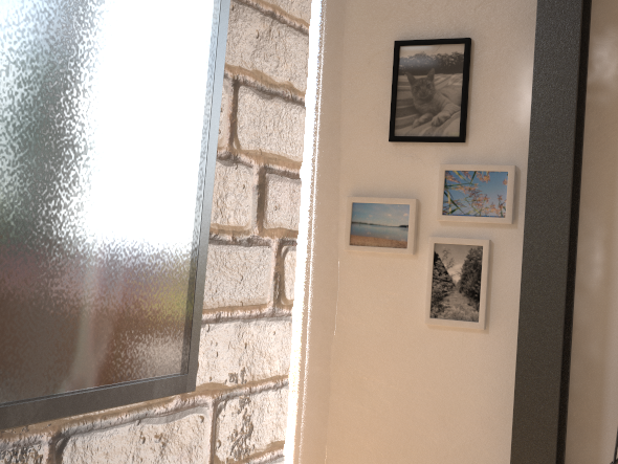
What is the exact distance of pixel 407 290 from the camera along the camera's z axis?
9.93 feet

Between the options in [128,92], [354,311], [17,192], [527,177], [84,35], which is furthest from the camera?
[354,311]

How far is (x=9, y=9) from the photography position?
0.50 meters

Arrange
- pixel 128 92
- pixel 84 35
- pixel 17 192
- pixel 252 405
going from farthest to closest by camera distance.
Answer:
pixel 252 405 → pixel 128 92 → pixel 84 35 → pixel 17 192

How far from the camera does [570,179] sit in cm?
263

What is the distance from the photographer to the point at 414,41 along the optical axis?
9.94 ft

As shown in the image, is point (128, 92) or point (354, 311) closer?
point (128, 92)

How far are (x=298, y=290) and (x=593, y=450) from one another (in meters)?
1.09

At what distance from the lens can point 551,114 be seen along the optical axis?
8.72 ft

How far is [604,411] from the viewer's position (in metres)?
2.72

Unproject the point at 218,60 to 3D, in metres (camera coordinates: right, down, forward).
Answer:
(-0.06, -0.12, 0.67)

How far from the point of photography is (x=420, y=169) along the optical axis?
3.02m

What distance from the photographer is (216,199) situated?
0.81 metres

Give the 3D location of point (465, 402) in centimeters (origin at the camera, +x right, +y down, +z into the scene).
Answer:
(50, 54, 292)

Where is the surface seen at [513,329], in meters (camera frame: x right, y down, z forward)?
(0.64, 0.30, 2.86)

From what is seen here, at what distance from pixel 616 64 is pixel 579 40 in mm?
193

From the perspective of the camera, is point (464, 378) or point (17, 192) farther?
point (464, 378)

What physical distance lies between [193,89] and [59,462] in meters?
0.28

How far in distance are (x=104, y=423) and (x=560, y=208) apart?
2141 millimetres

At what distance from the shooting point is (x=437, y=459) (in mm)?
2959

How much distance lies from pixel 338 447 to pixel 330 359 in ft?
0.97

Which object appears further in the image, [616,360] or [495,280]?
[495,280]

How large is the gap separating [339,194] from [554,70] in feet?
2.80
